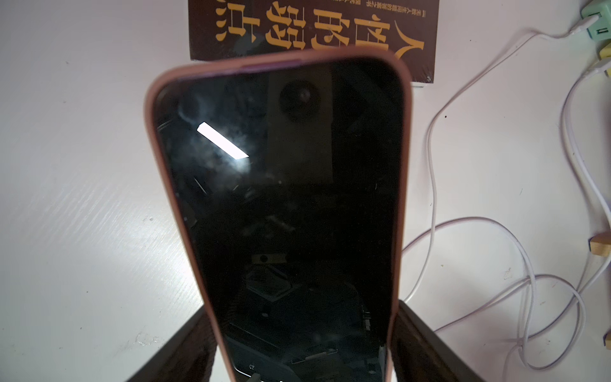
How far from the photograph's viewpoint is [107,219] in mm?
170

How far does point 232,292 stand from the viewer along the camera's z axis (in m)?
0.08

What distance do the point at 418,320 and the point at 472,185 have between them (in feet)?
0.73

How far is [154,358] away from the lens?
0.06m

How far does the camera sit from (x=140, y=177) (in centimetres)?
17.2

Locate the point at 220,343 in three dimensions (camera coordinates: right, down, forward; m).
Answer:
(-0.035, 0.061, 0.091)

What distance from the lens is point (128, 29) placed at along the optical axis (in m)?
0.16

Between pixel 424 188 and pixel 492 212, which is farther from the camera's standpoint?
pixel 492 212

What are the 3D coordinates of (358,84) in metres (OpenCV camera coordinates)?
(0.015, -0.026, 0.057)

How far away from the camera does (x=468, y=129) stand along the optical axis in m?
0.23

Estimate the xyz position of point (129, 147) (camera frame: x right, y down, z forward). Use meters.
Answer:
(-0.137, -0.031, 0.169)

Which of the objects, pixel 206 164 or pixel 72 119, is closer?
pixel 206 164

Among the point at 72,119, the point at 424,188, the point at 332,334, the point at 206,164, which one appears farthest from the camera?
the point at 424,188

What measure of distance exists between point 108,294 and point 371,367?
0.21 m

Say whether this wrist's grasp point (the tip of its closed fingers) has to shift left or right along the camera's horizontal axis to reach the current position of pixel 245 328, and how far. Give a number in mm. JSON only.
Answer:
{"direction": "left", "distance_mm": 24}

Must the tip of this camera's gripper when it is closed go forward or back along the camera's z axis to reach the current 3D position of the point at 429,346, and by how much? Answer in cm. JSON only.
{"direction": "back", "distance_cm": 2.9}

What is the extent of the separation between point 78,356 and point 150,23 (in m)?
0.26

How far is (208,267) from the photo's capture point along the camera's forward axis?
0.08 meters

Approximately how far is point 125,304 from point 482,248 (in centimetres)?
36.8

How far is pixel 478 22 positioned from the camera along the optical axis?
21.7cm

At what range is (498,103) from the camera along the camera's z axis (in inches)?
9.18

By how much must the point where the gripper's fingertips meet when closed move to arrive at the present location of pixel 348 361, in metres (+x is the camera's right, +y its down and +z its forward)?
(0.020, 0.023, 0.002)

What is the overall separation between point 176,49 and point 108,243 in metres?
0.15

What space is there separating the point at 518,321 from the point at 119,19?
51.5cm

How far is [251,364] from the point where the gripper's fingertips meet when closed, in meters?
0.03

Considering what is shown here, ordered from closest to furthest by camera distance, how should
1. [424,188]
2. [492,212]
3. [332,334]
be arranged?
[332,334] < [424,188] < [492,212]

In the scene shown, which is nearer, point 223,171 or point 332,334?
point 223,171
